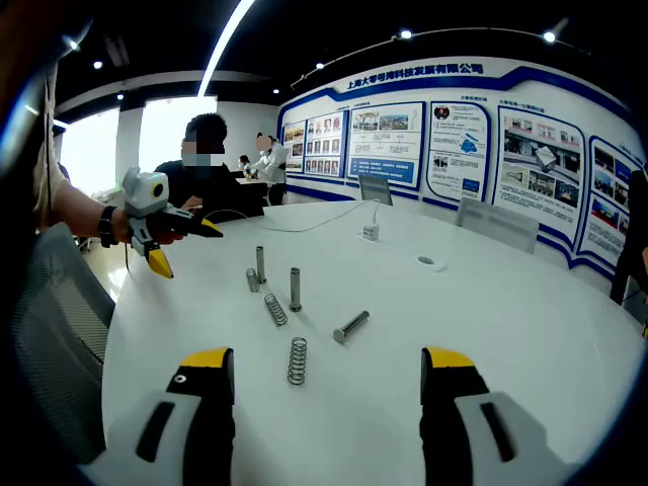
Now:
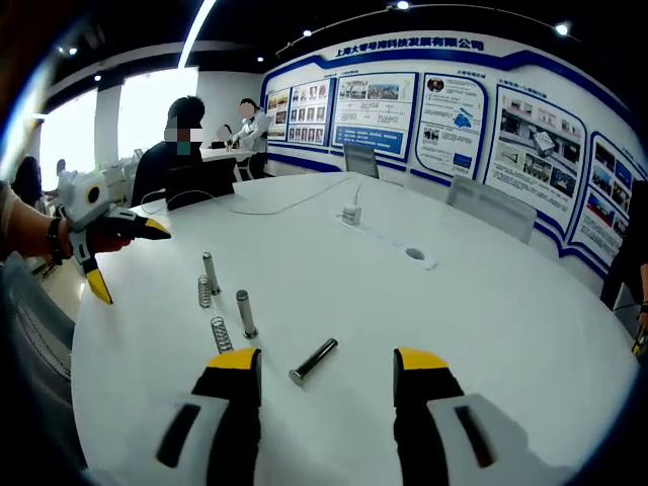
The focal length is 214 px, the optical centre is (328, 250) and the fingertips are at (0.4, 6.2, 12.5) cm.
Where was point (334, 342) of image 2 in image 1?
[366, 314]
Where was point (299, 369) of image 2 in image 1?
[342, 328]
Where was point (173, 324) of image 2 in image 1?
[225, 303]
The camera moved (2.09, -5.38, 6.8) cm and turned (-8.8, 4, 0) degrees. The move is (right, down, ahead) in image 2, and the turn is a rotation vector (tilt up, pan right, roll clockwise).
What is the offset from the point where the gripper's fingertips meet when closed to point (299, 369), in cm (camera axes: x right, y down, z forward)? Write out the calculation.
Same point in image 1: (342, 328)
Lens distortion: too large to triangulate
Depth: about 16.7 cm
Right of the camera: about -2.6 cm
Down from the camera: about 10.5 cm
From the fingertips = (right, down, depth) - fingertips = (-2.6, 10.5, 16.7) - (0.4, 6.2, 12.5) = (-3.0, 4.3, 4.2) cm
Between the fingers? no
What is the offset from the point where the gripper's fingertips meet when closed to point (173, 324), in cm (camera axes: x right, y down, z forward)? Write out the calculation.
Same point in image 1: (225, 303)
Lens distortion: too large to triangulate
Depth: about 18.9 cm
Right of the camera: about -17.9 cm
Down from the camera: about 8.6 cm
From the fingertips = (right, down, depth) - fingertips = (-17.9, 8.6, 18.9) - (0.4, 6.2, 12.5) = (-18.3, 2.4, 6.4) cm
Between the fingers? no
